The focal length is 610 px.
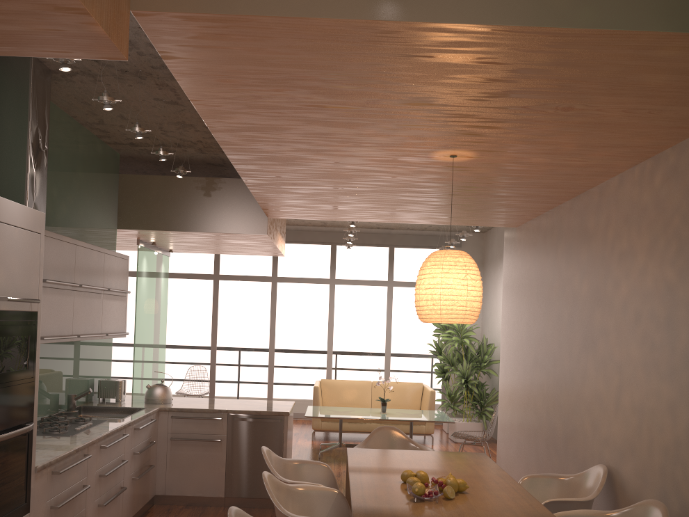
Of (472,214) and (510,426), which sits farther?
(510,426)

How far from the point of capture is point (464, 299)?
3578mm

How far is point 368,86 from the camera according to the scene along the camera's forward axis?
2804 millimetres

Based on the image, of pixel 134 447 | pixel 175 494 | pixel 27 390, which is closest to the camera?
pixel 27 390

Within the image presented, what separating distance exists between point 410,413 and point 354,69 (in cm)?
612

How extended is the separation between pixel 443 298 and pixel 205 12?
6.70ft

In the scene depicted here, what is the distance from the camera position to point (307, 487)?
12.2ft

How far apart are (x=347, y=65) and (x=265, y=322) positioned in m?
8.45

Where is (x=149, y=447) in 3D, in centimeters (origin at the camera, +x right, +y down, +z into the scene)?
(-167, 161, 511)

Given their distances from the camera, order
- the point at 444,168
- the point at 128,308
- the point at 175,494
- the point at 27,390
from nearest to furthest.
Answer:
the point at 27,390, the point at 444,168, the point at 175,494, the point at 128,308

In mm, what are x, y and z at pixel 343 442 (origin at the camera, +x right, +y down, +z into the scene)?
(-11, 2652, 8641)

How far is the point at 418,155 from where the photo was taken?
12.7ft

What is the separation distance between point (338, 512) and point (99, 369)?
3325 millimetres

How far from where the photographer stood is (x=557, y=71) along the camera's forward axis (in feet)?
8.44

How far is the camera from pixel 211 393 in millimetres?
10562

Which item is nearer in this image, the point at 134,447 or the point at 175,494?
the point at 134,447

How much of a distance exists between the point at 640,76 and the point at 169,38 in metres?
1.88

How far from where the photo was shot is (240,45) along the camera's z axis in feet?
8.01

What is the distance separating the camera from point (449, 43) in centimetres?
236

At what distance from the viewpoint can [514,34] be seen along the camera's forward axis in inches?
89.6

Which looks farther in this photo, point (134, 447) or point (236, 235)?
point (236, 235)

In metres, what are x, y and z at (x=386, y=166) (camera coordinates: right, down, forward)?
(0.28, -0.61, 4.18)

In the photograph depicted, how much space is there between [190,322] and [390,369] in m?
3.61
